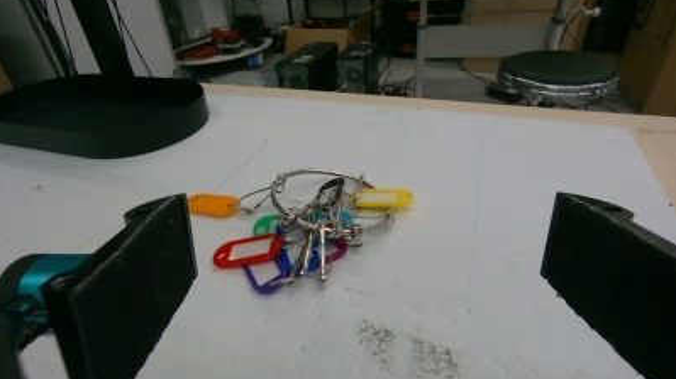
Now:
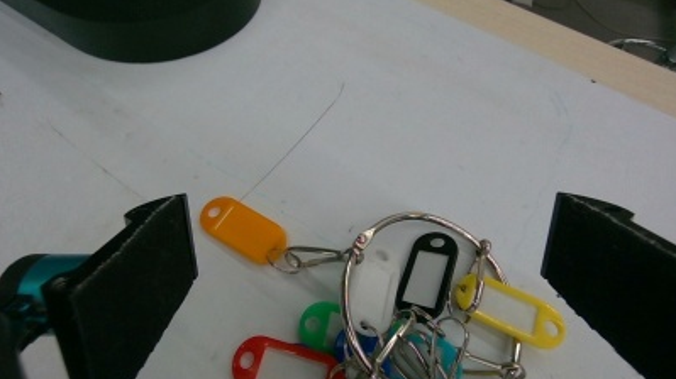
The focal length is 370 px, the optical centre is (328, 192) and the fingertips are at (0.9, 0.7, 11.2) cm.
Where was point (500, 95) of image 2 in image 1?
[364, 123]
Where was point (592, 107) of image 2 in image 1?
[420, 118]
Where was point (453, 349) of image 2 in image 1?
[347, 213]
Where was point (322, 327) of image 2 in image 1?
[267, 227]
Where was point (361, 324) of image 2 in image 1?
[289, 208]
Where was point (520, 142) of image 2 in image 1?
[379, 138]
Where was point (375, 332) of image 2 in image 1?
[296, 210]
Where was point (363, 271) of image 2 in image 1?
[288, 199]
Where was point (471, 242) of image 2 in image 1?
[354, 179]
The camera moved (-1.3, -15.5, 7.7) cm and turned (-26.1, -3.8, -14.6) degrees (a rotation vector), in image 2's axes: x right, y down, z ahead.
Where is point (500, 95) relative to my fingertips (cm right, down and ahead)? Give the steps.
Match in image 1: (364, 123)
Lens distortion: small
Without the rotation = (364, 123) rotated by (26.1, 3.8, 14.6) degrees = (445, -64)
Parallax in y = -64 − 95 = -159 px
Pixels from centre = -64 − 192 = -256 px
Depth = (focal length × move down − pixels from centre × move ahead) ÷ parallax = (370 × (-15.5) − (-256) × 7.7) ÷ (-159) = (-5735 − (-1971.2)) ÷ (-159) = -3763.8 ÷ (-159) = 23.7 cm
Right of the camera = (x − centre x) × depth ÷ focal length = (500 − 328) × 23.7 ÷ 370 = 11.0 cm
Down from the camera = (y − centre y) × depth ÷ focal length = (95 − 192) × 23.7 ÷ 370 = -6.2 cm
From the fingertips = (right, down, depth) − fingertips = (11.0, -6.2, 23.7) − (0.9, 0.7, 11.2) = (10.1, -6.9, 12.5) cm
Is that point where the fingertips would close? no
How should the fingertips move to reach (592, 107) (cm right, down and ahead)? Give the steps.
Match in image 1: (420, 118)
Lens distortion: small
Without the rotation = (420, 118) rotated by (26.1, 3.8, 14.6) degrees = (514, -54)
Parallax in y = -54 − 107 = -161 px
Pixels from centre = -54 − 192 = -246 px
Depth = (focal length × move down − pixels from centre × move ahead) ÷ parallax = (370 × (-15.5) − (-246) × 7.7) ÷ (-161) = (-5735 − (-1894.2)) ÷ (-161) = -3840.8 ÷ (-161) = 23.9 cm
Right of the camera ≈ 17.3 cm
Down from the camera ≈ -5.6 cm
From the fingertips = (right, down, depth) − fingertips = (17.3, -5.6, 23.9) − (0.9, 0.7, 11.2) = (16.4, -6.3, 12.7) cm
Is that point where the fingertips would close? no
